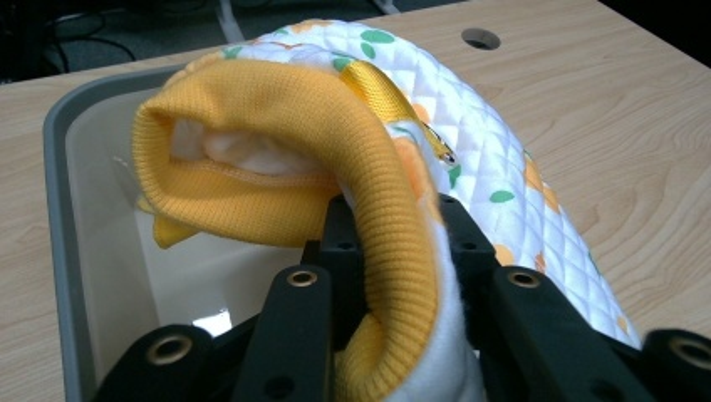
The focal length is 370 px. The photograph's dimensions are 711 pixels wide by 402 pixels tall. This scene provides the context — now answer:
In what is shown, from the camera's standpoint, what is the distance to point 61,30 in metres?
1.396

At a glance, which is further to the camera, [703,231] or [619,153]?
[619,153]

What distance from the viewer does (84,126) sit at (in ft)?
0.667

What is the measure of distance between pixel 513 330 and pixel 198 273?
0.219m

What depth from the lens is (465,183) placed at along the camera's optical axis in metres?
0.129

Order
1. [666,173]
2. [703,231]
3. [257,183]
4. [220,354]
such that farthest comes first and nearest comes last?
[666,173] > [703,231] > [257,183] > [220,354]

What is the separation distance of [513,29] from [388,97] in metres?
0.457

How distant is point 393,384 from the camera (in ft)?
0.219

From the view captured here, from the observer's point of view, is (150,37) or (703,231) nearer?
(703,231)

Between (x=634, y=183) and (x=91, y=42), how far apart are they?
1.753 meters

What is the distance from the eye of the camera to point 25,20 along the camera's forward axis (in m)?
1.369

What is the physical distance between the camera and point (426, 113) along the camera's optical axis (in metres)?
0.148

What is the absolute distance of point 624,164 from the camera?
34.2cm

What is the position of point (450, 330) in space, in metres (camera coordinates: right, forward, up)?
(0.018, 0.070, -0.025)

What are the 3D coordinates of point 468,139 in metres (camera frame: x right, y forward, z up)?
(0.044, 0.141, 0.024)

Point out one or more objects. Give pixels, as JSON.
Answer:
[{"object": "yellow ribbed cuff", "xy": [336, 168]}, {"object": "garment", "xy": [522, 168]}]

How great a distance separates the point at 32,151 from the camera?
0.282m

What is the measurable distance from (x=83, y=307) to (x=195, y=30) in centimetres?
163.2
